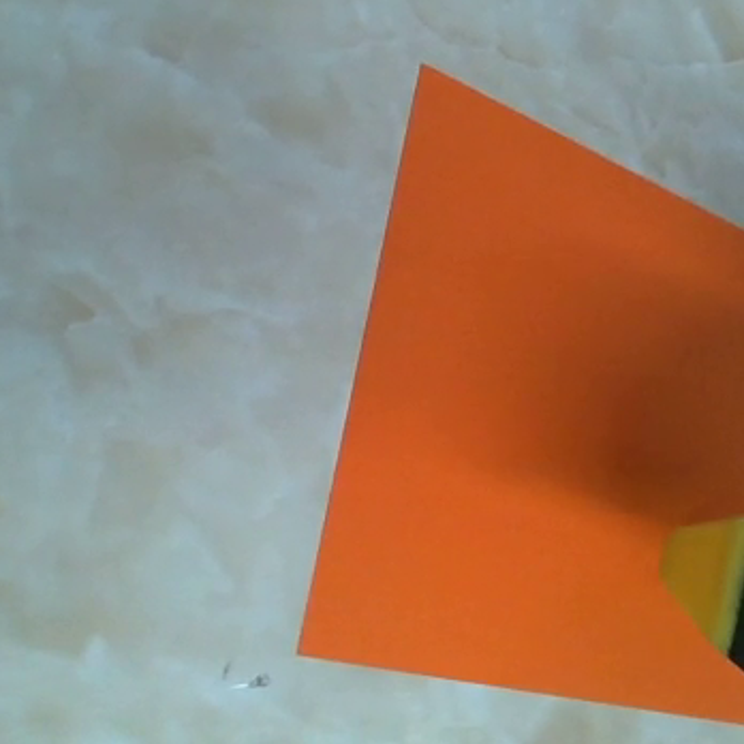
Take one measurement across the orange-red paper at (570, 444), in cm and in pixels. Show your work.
Physical span ~ 18.9 cm
Edge pixels: (530, 689), (617, 164)
Span in pixels = sqrt((617 - 530)**2 + (689 - 164)**2) = 532 px
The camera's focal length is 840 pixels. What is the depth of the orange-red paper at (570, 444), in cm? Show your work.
Distance = focal length * physical span / span in pixels = 840 * 18.9 / 532 = 29.8 cm
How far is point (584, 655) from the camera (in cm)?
27.3
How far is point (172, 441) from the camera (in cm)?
22.3
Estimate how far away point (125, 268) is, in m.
0.225
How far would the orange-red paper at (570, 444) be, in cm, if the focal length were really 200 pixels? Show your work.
Distance = focal length * physical span / span in pixels = 200 * 18.9 / 532 = 7.1 cm
